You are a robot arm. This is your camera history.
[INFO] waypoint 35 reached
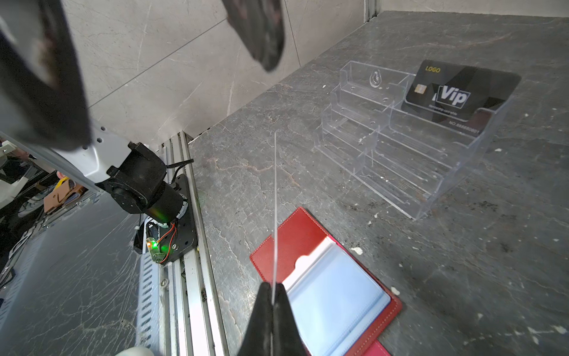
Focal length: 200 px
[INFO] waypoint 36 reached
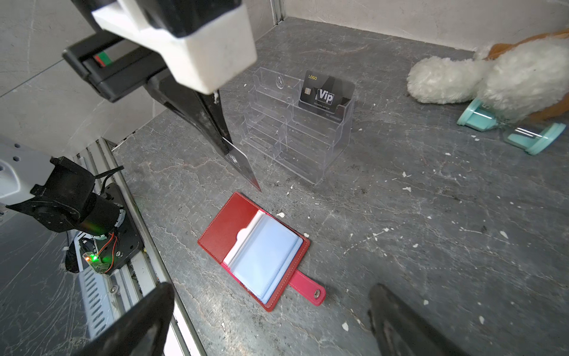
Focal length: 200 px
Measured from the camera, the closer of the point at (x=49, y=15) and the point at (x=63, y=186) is the point at (x=63, y=186).
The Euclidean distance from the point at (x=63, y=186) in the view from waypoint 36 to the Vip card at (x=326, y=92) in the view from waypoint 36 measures 42.1 cm.
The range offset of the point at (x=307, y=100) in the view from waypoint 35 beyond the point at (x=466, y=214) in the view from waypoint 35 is 25.0 cm.
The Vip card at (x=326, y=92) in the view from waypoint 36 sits 31.3 cm from the camera.
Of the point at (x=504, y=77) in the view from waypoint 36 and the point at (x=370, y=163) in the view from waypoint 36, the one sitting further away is the point at (x=370, y=163) in the view from waypoint 36.
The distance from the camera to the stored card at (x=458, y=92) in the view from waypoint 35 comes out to 21.0 cm.
